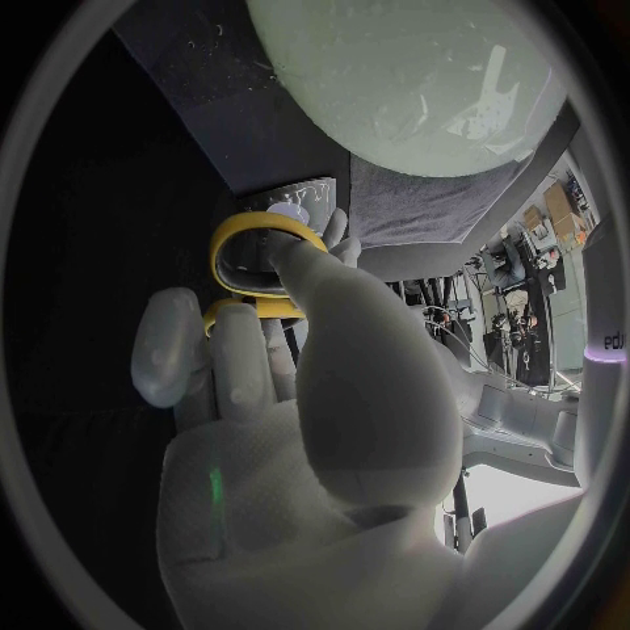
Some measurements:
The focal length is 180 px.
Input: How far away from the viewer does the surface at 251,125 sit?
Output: 0.149 metres
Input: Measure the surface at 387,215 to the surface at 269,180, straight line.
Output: 0.213 metres
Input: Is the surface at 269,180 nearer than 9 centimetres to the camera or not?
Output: no
